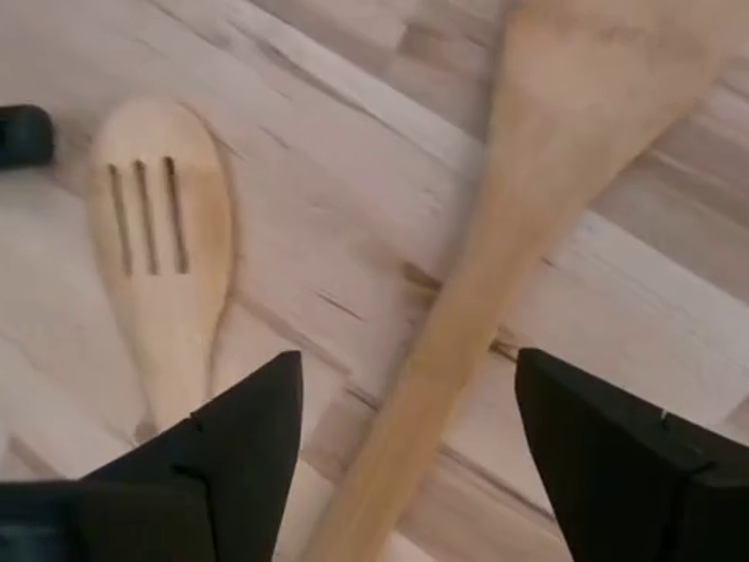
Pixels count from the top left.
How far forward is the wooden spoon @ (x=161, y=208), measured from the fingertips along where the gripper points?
about 87 mm

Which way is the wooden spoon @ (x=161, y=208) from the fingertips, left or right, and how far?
left: 87 mm

